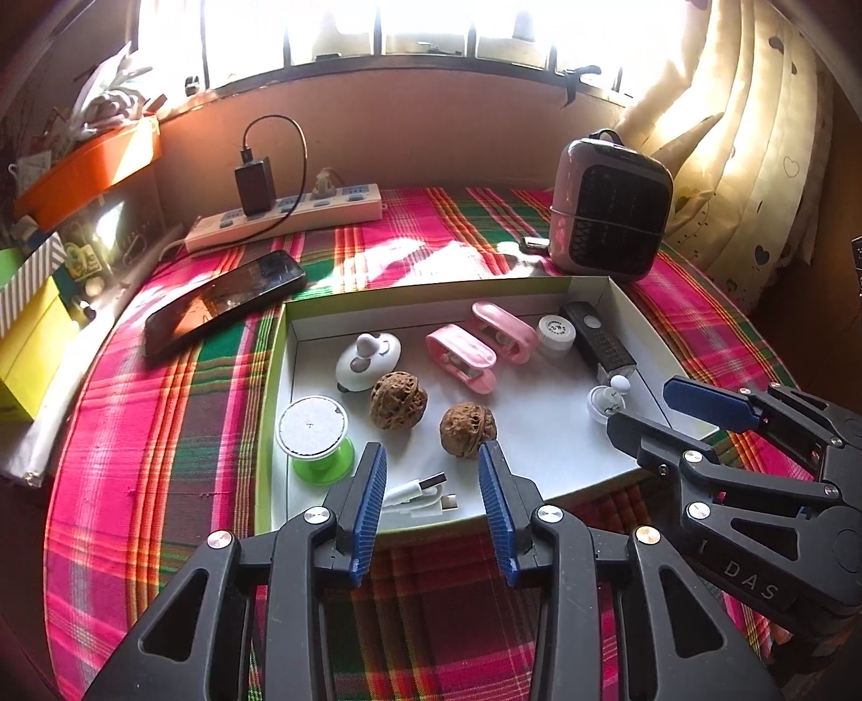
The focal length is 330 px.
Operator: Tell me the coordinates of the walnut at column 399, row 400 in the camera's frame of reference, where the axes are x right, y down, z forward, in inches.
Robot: (-0.6, 0.7, 6.4)
